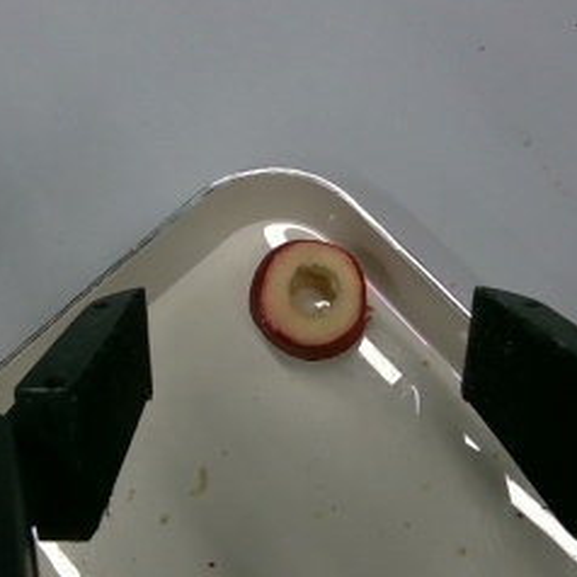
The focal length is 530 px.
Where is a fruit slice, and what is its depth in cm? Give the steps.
Location: (309, 309)
Edge pixels: (309, 241), (309, 360)
Span in the image = 360 − 241 = 119 px
Actual span ≈ 2.9 cm
Depth = focal length × actual span ÷ span in the image = 530 × 2.9 ÷ 119 = 12.9 cm
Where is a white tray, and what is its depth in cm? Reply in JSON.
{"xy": [313, 469], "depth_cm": 13.6}
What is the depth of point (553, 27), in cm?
15.7
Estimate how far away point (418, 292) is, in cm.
13.1
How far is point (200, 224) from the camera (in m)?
0.16
